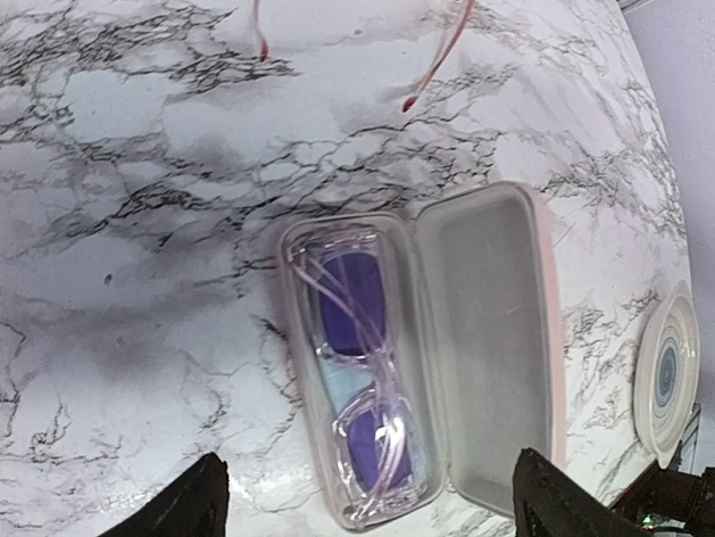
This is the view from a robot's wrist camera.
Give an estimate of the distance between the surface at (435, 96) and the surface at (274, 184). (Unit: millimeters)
Roughly 127 millimeters in a straight line.
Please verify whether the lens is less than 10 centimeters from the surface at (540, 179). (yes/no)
no
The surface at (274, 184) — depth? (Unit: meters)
Its depth is about 0.183 meters.
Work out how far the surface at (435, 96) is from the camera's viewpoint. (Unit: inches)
I'd estimate 9.1 inches.
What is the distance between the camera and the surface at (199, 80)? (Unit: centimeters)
The camera is 17.1 centimeters from the surface at (199, 80).
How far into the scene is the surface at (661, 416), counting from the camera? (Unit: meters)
Roughly 0.331 meters from the viewpoint.
